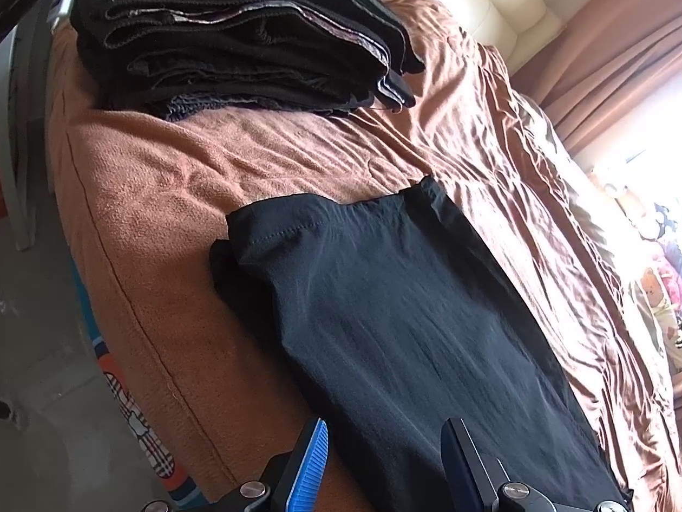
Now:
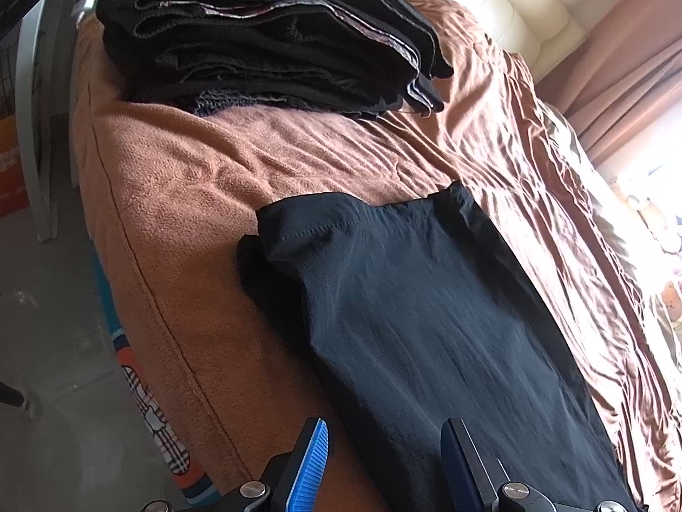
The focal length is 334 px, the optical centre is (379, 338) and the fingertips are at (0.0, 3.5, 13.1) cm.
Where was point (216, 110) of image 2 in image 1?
[188, 115]
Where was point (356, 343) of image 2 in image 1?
[327, 341]
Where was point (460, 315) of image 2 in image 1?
[433, 309]
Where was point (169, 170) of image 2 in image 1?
[142, 178]
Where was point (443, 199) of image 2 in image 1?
[414, 194]
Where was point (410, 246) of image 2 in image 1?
[381, 243]
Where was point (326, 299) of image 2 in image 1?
[296, 299]
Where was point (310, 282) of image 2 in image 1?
[280, 284]
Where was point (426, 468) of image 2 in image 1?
[401, 461]
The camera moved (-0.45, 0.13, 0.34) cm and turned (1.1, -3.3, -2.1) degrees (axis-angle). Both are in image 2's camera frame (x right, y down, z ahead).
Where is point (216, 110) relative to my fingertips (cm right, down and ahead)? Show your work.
Same point in image 1: (188, 115)
Lens distortion: too large to triangulate
Depth by eye ≈ 18.3 cm
Right of the camera ≈ -12.1 cm
Down from the camera ≈ -17.0 cm
From the fingertips = (right, down, depth) − fingertips = (-12.1, -17.0, 18.3) − (0.0, 3.5, 13.1) = (-12.1, -20.5, 5.2) cm
If I closed now, would that point be between the fingertips? no
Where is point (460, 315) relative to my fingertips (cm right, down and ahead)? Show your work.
Same point in image 1: (433, 309)
Lens distortion: small
Corrected for the turn = (433, 309) rotated by (-1.1, 3.3, 2.1) degrees = (454, 318)
Shift in x = 454 − 460 = -6 px, too small to triangulate
Depth by eye ≈ 20.7 cm
Right of the camera = (x − centre x) × depth / focal length = (460 − 379) × 20.7 / 334 = 5.0 cm
Down from the camera = (y − centre y) × depth / focal length = (315 − 338) × 20.7 / 334 = -1.4 cm
From the fingertips = (right, down, depth) − fingertips = (5.0, -1.4, 20.7) − (0.0, 3.5, 13.1) = (5.0, -4.9, 7.6) cm
If I closed now, would that point be between the fingertips? no
